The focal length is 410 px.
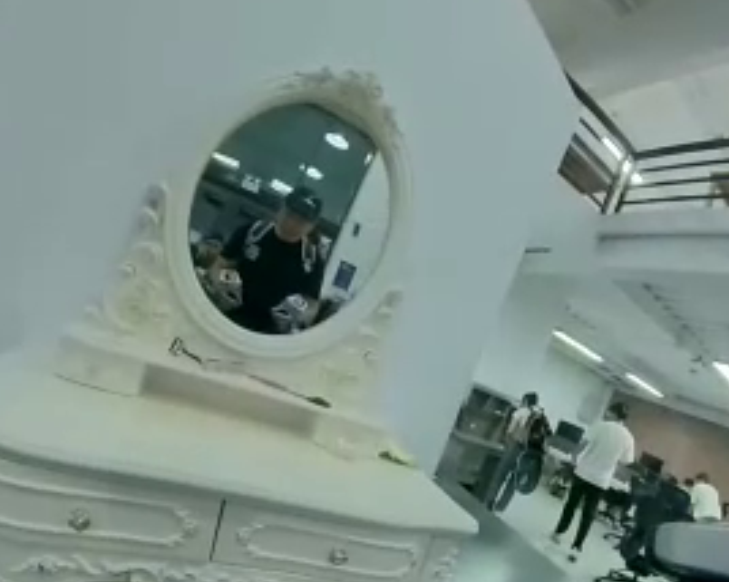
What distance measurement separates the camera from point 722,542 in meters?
0.123

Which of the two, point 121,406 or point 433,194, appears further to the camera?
point 433,194

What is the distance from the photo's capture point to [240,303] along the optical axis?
95.9cm

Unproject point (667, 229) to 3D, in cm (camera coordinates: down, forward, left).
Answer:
(-54.6, 240.8, -199.5)

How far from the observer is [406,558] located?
2.107 feet

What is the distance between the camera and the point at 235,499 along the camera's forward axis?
1.890 ft

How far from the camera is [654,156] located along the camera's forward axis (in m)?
2.975

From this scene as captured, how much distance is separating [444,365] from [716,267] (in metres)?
2.129

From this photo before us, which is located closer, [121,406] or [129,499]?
[129,499]

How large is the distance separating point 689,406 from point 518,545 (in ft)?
10.903

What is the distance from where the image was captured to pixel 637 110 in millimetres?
4451

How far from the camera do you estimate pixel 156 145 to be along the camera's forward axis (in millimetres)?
884

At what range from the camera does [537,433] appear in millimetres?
3905

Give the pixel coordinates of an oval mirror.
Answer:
(292,221)

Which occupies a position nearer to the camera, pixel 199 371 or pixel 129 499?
pixel 129 499

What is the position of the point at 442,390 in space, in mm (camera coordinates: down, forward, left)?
(275, 1128, -215)

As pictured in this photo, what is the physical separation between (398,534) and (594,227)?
3173mm

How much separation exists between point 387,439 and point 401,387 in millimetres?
168
